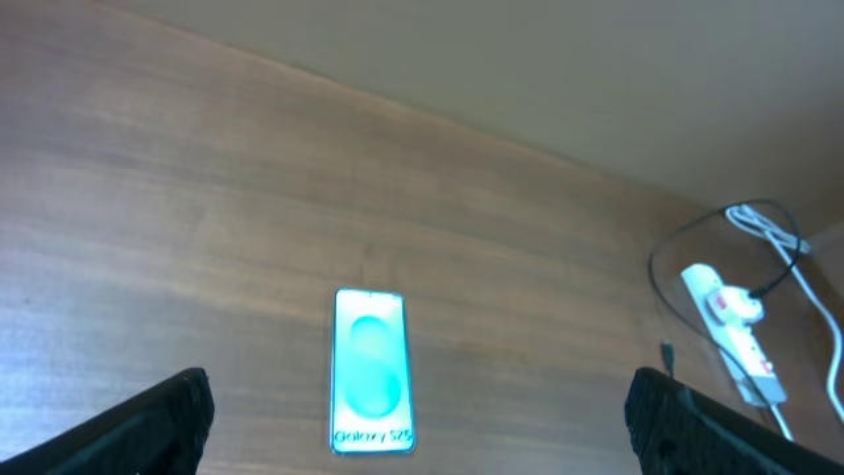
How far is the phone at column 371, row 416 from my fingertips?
About 28.3 centimeters
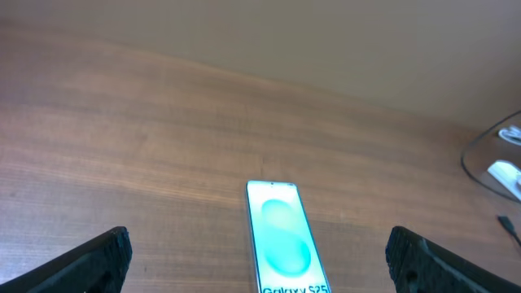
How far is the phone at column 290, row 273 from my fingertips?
About 18.4 centimeters
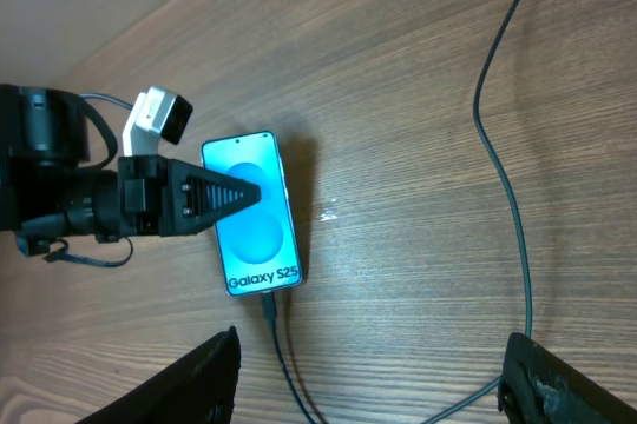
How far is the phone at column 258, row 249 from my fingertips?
About 27.0 centimeters
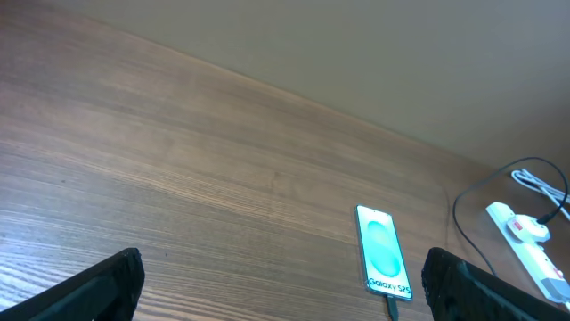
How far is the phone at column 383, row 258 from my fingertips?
About 36.9 centimeters
